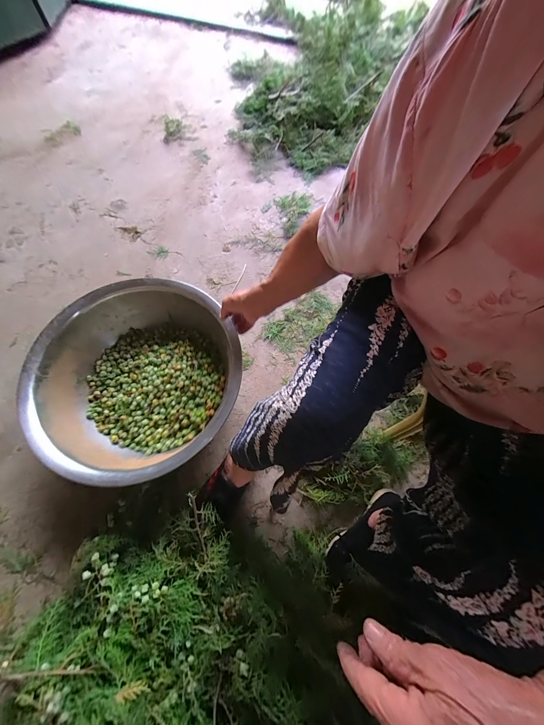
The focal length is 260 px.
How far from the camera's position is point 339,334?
0.29 m

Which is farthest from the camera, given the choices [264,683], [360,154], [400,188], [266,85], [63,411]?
[266,85]

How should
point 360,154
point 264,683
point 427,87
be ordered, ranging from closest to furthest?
point 427,87
point 360,154
point 264,683

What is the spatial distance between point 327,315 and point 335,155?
74.5 cm

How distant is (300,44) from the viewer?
51.11 inches

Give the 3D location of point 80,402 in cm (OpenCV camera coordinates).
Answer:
(-46.4, 9.7, 63.6)

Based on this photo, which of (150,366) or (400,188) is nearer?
(400,188)

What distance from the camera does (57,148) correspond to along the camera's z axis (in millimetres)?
1005

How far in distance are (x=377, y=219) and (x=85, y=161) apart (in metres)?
1.25

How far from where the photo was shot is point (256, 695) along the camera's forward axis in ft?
1.36

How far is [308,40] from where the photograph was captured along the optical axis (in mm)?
1262

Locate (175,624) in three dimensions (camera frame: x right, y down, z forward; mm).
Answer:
(-170, 458, 460)

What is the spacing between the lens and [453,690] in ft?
0.55

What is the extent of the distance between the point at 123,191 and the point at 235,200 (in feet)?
1.30

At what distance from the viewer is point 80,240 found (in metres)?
0.88

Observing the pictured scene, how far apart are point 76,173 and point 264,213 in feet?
2.31

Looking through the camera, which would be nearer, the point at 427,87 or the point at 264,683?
the point at 427,87

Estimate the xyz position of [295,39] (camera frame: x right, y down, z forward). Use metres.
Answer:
(0.119, -1.661, 1.351)

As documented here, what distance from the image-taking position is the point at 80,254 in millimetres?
842

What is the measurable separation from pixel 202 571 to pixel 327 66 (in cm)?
167.7

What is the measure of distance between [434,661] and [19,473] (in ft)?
2.64

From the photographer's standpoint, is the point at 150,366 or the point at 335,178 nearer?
the point at 150,366

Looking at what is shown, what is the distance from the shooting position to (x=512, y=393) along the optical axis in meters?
0.25
